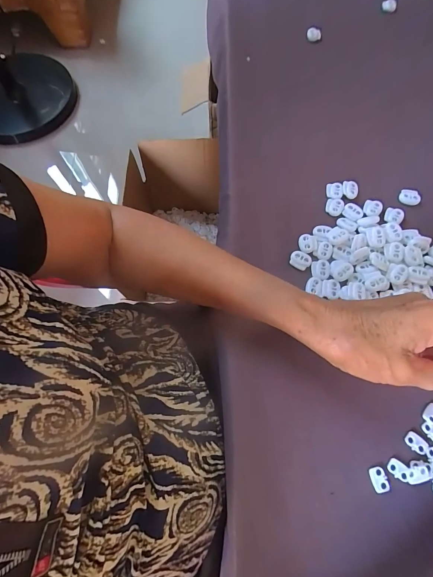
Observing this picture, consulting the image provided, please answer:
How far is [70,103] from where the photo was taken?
121.9cm

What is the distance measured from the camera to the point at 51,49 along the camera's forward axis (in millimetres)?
1215

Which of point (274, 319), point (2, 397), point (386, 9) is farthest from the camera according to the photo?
point (386, 9)

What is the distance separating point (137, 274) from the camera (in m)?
0.281

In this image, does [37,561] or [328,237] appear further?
[328,237]

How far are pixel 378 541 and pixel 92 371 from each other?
10.18 inches

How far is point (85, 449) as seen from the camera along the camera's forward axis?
175 mm

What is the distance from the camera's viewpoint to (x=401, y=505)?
242mm

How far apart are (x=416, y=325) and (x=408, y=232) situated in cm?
17.5

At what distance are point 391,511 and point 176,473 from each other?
0.179m

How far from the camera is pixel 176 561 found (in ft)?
0.754

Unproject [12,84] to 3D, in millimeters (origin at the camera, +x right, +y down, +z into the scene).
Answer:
(-710, -708, 992)

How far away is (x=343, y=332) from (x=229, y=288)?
0.093 meters

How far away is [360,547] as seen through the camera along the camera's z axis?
0.232 meters

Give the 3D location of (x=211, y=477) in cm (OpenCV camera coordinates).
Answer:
(-0.5, 17.2, 26.2)

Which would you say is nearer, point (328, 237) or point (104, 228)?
point (104, 228)

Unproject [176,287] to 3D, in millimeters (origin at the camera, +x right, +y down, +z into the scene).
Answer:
(-39, -1, 275)

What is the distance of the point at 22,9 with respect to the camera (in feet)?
3.446

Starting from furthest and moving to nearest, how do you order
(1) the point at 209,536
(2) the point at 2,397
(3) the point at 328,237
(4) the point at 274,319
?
(3) the point at 328,237 > (1) the point at 209,536 > (4) the point at 274,319 > (2) the point at 2,397

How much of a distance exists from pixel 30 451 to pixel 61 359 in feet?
0.165

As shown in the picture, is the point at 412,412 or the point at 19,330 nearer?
the point at 19,330

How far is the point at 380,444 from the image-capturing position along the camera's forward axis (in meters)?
0.260

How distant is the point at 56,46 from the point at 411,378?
166.0cm
